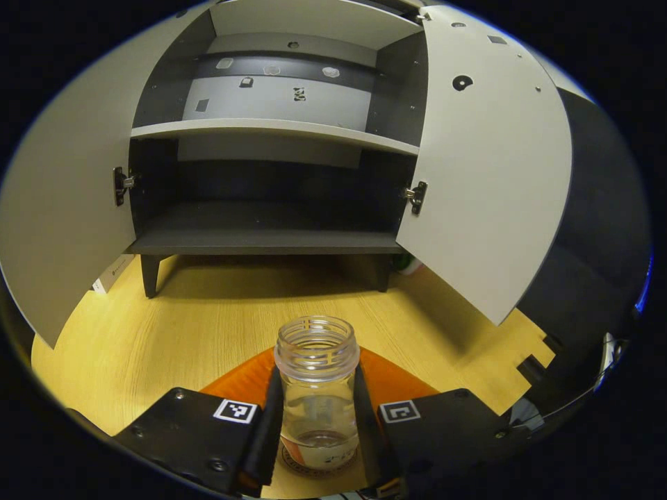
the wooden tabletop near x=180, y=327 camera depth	25.3 centimetres
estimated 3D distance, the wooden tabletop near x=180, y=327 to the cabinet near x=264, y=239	20.1 centimetres
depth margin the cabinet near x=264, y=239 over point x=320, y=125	4.9 centimetres
